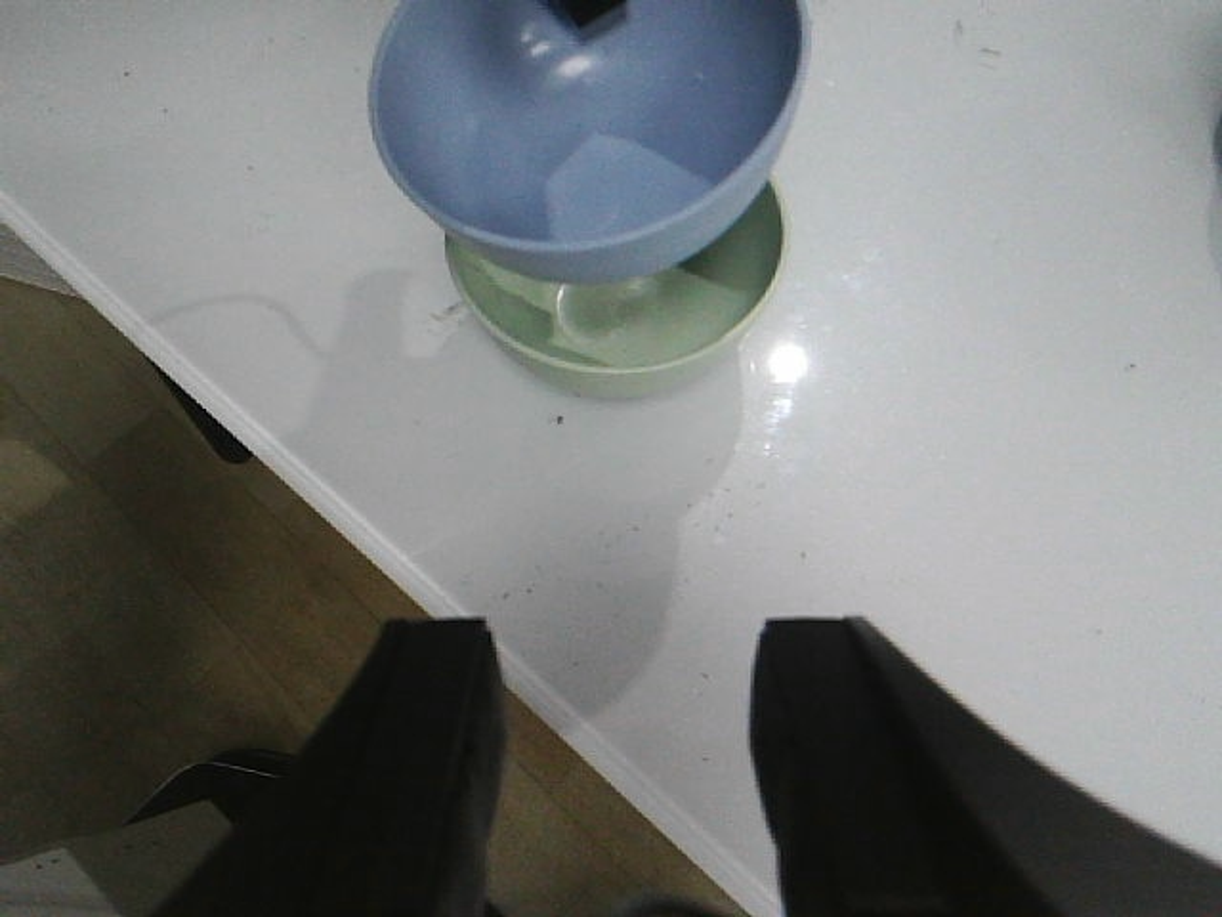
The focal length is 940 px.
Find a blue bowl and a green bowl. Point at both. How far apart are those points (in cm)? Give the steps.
Blue bowl: at (587, 157), depth: about 36.5 cm
Green bowl: at (631, 339), depth: about 40.3 cm
Difference across the image: about 6.9 cm
Depth difference = 40.3 - 36.5 = 3.8 cm
Straight-line distance = sqrt(difference across the image^2 + depth difference^2) = sqrt(6.9^2 + 3.8^2) = 7.9 cm
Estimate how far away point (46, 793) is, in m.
1.010
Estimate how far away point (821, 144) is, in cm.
46.1
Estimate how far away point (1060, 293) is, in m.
0.419
